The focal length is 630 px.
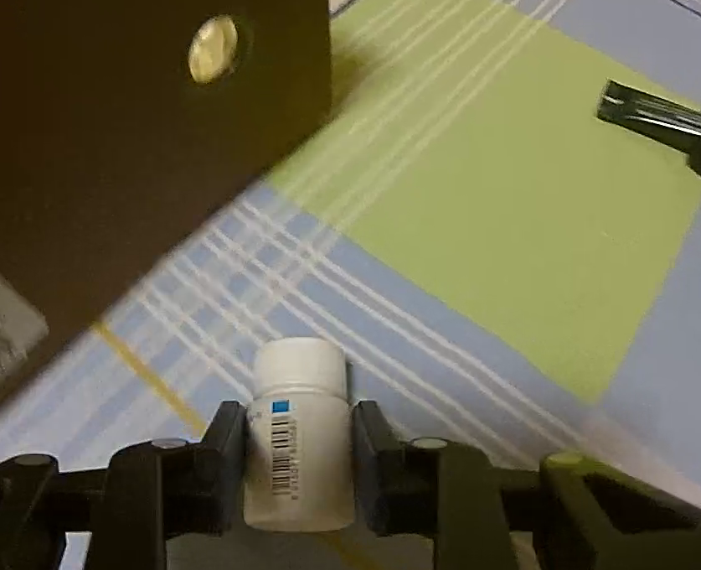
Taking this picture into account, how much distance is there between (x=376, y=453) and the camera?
0.113 m

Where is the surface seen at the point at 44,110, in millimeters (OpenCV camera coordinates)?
(-65, -37, 118)

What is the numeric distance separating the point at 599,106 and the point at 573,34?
0.046 meters

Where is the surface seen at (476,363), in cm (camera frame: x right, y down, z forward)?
(3.7, 2.3, 17.9)

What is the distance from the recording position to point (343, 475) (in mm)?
142

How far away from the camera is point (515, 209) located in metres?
0.206

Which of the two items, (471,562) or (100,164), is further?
(100,164)

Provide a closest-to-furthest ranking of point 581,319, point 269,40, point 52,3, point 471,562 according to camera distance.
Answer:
1. point 471,562
2. point 52,3
3. point 269,40
4. point 581,319

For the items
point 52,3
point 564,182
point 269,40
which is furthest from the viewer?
point 564,182

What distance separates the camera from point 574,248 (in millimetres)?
198

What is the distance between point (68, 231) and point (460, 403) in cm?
11.6

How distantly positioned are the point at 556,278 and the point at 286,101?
0.103 m

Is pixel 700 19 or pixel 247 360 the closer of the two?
pixel 247 360

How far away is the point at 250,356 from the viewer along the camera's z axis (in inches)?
7.12

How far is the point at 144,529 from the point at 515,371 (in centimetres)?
12.8

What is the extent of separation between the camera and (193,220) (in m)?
0.192

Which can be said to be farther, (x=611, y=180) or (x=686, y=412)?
(x=611, y=180)

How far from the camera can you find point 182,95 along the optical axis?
152 millimetres

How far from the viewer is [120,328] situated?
0.605 feet

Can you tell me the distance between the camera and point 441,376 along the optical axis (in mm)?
177

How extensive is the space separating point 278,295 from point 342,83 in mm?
94

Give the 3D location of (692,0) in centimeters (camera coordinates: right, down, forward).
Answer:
(18.5, -14.7, 27.0)

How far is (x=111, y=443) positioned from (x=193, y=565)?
0.043 m
